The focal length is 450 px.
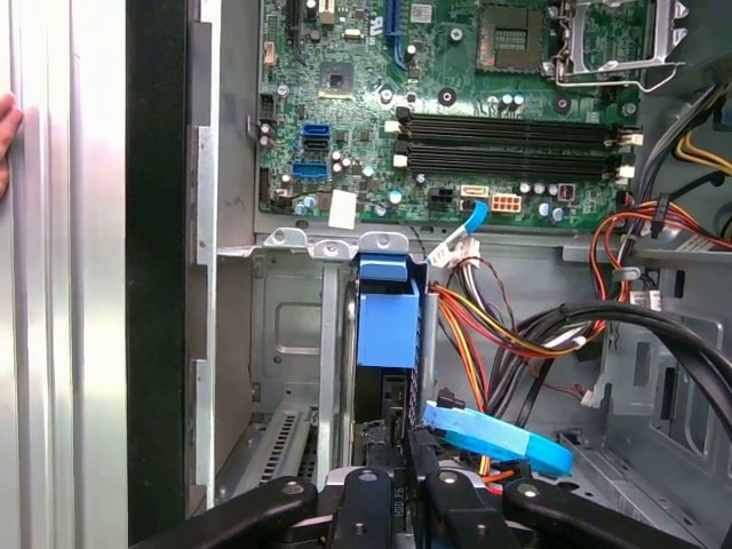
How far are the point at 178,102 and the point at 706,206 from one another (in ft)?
1.125

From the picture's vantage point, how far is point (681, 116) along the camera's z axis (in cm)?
30.4

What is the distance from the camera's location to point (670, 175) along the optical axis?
0.309 meters

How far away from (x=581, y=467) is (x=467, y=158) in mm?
210

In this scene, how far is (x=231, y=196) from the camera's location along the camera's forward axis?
9.57 inches

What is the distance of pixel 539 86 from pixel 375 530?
0.961ft

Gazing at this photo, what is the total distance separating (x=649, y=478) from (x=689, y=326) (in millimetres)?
100

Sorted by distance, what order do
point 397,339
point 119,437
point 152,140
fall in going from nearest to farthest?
point 152,140 < point 397,339 < point 119,437

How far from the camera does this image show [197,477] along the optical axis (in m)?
0.156

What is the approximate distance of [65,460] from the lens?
1.086 ft

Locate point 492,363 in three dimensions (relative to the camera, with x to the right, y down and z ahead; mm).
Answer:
(88, 57, 313)

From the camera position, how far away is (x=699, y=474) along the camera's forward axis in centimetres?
23.0

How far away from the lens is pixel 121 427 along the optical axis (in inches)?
13.00

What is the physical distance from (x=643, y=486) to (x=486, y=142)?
229mm

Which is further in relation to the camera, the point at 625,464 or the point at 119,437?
the point at 119,437

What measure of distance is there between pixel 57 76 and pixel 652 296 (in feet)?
1.352

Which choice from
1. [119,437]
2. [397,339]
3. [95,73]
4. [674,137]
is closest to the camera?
[397,339]

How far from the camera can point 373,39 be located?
0.956 feet

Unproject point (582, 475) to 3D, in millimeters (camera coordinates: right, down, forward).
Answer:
(135, 121, 278)

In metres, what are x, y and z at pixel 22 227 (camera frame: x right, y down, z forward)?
(-0.243, -0.038, 0.316)

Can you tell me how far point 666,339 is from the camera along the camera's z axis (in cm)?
22.9

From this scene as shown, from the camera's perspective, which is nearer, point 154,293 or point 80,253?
point 154,293

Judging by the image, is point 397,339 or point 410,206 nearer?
point 397,339
